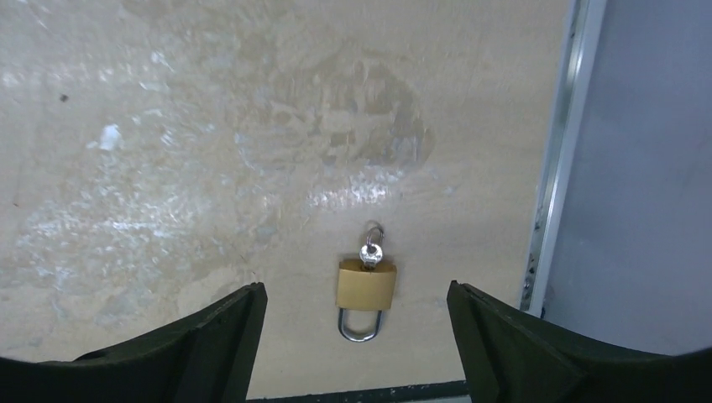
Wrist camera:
How far should the hand move laterally to line up with the metal rail at column 550, row 168? Something like 12.4 cm right.
How far is the key at column 370, row 250 in front of your fingers, counting only the gripper's forward direction? Still 7.0 cm.
Does the hand's line of travel pass the key at column 370, row 250 at a distance of 2 cm or less? No
